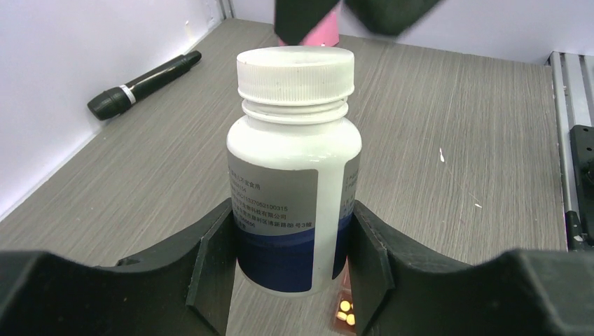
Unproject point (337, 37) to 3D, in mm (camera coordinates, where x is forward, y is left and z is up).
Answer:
(638, -85, 278)

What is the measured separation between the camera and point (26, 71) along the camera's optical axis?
17.30 inches

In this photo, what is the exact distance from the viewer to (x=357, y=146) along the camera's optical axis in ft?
0.335

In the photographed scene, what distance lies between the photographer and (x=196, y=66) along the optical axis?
0.639 m

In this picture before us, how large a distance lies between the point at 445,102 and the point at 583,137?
19.1 cm

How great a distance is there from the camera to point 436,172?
42.6 centimetres

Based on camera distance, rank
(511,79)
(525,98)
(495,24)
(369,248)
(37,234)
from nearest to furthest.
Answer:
(369,248) → (37,234) → (525,98) → (511,79) → (495,24)

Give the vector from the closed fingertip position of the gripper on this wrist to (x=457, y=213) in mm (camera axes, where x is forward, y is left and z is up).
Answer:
(236, -209, -39)

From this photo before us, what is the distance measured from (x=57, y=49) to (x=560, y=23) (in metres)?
0.855

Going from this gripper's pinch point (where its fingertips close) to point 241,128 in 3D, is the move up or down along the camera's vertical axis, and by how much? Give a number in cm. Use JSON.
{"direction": "up", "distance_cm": 3.2}

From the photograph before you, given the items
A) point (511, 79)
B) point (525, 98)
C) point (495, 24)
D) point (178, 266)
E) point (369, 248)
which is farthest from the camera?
point (495, 24)

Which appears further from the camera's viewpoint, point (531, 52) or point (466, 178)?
point (531, 52)

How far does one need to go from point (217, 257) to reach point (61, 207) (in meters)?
0.461

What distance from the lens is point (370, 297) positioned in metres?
0.096

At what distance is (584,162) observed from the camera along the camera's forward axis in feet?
1.325

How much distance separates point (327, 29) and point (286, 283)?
1.929ft

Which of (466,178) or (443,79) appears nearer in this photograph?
(466,178)

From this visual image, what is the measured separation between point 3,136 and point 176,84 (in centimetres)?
27.9

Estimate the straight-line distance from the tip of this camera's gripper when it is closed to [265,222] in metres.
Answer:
0.046

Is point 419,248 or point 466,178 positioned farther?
point 466,178

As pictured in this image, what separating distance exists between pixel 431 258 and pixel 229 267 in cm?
7.8

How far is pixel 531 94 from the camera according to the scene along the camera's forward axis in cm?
51.0

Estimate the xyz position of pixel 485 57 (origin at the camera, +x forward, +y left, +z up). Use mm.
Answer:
(584, -367, 218)

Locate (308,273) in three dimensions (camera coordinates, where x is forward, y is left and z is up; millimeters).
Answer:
(115, -4, -40)

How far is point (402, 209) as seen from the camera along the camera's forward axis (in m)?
0.394

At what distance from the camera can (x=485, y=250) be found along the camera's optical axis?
13.89 inches

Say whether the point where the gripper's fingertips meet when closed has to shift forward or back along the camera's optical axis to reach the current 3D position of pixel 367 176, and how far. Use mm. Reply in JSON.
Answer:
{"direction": "forward", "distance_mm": 282}
